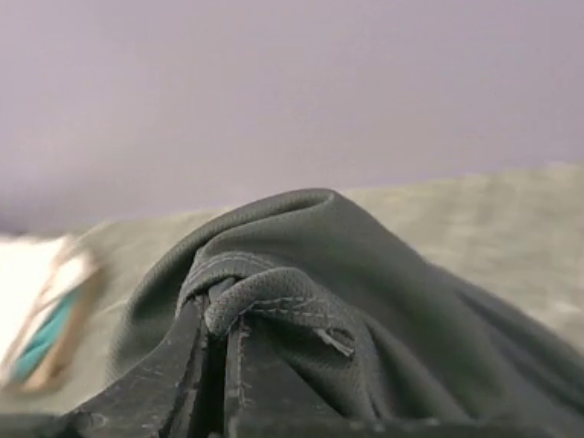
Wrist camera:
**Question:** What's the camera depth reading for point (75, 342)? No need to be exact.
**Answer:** 823 mm

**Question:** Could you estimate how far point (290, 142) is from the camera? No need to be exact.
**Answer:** 766 mm

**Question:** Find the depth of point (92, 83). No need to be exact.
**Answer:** 727 mm

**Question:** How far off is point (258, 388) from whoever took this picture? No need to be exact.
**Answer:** 86 mm

